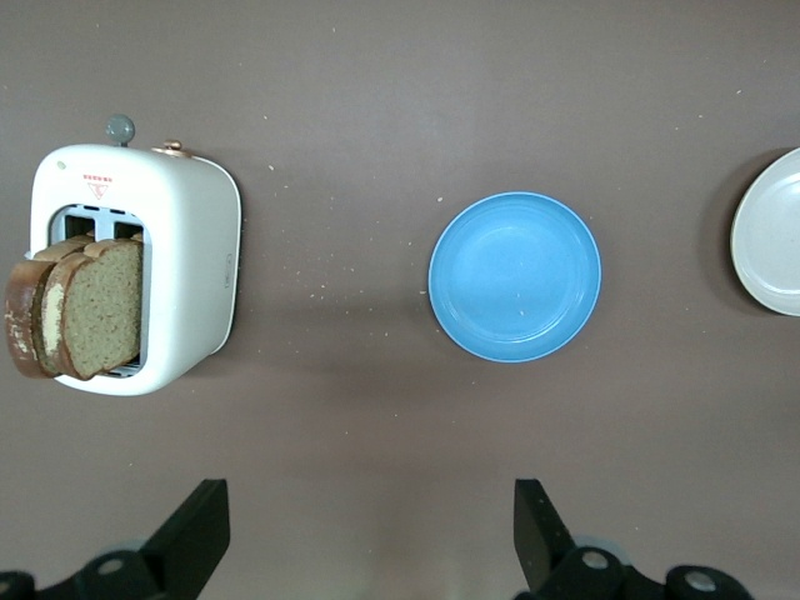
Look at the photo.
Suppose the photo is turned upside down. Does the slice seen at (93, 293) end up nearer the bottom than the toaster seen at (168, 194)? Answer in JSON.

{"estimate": "no"}

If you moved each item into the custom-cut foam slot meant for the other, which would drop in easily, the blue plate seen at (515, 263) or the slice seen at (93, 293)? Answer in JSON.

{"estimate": "the slice"}

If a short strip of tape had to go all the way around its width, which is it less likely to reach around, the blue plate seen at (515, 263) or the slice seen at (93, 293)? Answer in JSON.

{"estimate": "the blue plate"}

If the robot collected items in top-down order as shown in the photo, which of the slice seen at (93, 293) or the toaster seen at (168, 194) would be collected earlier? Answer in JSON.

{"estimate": "the toaster"}

